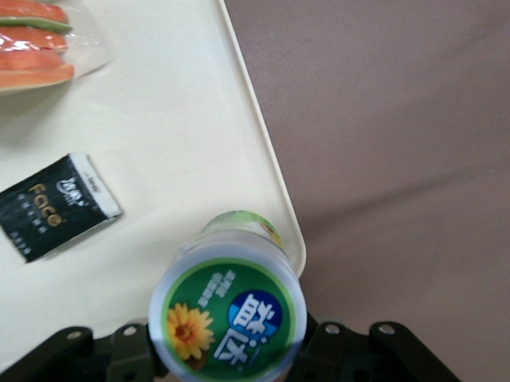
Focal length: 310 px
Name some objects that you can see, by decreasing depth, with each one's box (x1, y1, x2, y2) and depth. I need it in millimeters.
1. white tray: [0, 0, 305, 370], 235 mm
2. black small packet: [0, 154, 122, 262], 213 mm

